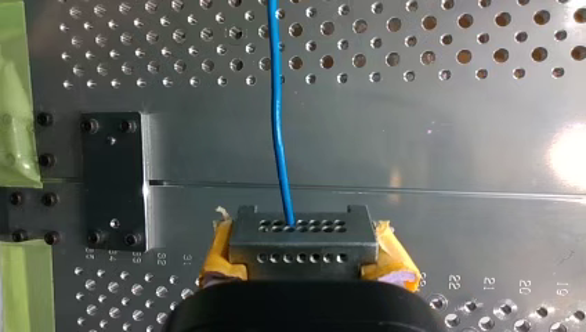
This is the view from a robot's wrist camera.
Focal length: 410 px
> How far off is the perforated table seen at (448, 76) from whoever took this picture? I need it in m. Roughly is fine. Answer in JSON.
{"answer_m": 0.25}
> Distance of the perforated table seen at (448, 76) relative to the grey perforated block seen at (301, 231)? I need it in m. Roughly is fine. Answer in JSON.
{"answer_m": 0.17}
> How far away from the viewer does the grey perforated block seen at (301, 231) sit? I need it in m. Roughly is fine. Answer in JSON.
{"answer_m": 0.12}
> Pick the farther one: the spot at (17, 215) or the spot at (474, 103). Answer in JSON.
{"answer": "spot at (17, 215)"}
